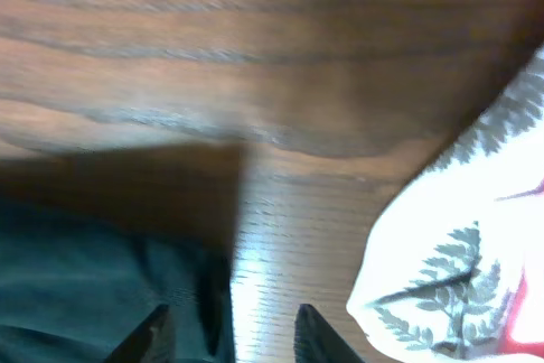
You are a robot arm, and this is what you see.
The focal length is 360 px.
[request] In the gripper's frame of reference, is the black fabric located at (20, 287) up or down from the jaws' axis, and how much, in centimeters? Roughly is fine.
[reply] You'd move 4 centimeters down.
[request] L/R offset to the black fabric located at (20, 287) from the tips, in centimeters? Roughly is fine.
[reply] It's 11 centimeters left.
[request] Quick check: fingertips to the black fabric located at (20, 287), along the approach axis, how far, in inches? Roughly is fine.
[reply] 3 inches ahead.
